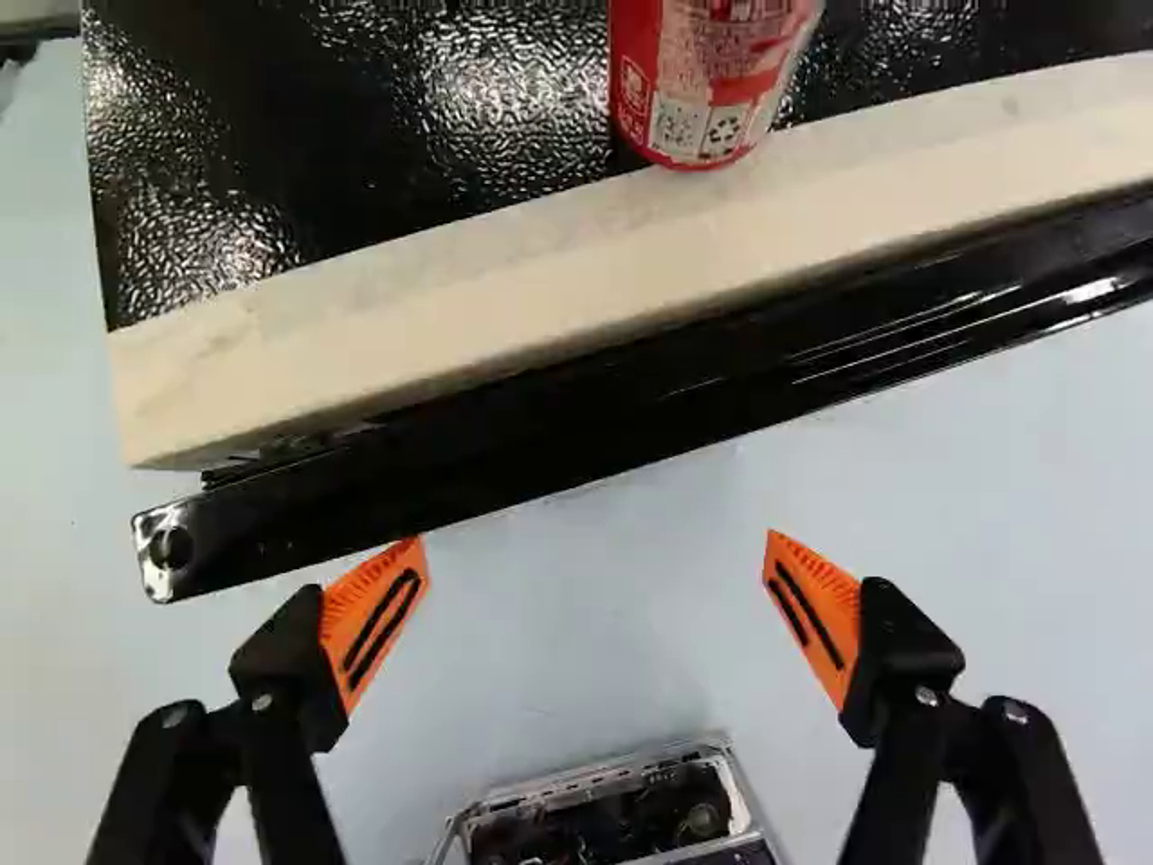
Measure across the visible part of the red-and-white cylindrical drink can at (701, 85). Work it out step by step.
Actual size ≈ 5.4 cm
Endpoints: (611, 85), (786, 85)
Size in pixels = 786 − 611 = 175 px
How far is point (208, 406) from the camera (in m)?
0.147
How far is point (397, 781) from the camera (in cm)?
89.0
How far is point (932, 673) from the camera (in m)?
0.112
